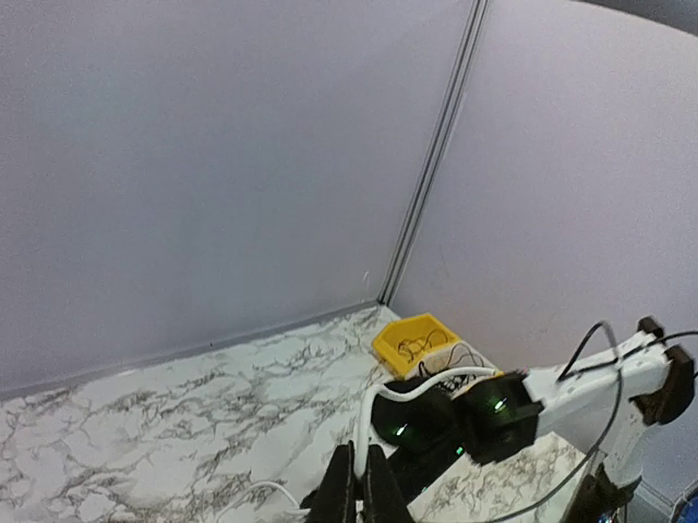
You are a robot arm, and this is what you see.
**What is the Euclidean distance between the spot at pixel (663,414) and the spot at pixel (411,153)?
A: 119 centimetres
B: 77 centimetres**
B

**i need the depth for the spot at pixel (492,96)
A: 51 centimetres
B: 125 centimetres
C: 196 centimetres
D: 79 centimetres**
D

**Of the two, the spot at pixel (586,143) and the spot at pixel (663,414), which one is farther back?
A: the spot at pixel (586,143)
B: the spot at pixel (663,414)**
A

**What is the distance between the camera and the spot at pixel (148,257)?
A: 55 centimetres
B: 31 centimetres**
A

